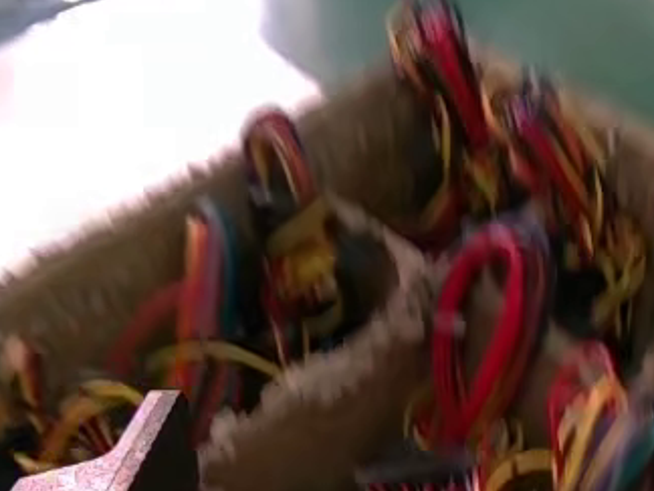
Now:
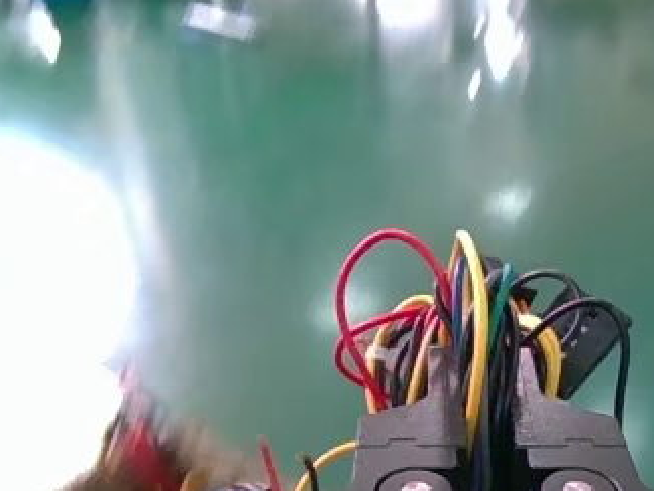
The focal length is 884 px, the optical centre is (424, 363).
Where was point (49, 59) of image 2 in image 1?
out of view
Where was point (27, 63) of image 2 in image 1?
out of view
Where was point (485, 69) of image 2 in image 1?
out of view
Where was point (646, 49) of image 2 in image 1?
out of view
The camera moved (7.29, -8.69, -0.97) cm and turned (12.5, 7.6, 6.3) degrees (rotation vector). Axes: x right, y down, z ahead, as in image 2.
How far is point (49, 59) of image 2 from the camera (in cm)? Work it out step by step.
In image 1: out of view, so can't triangulate
Estimated depth ≈ 344.0 cm
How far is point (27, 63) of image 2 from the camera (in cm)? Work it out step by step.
In image 1: out of view, so can't triangulate
Estimated depth ≈ 343.9 cm
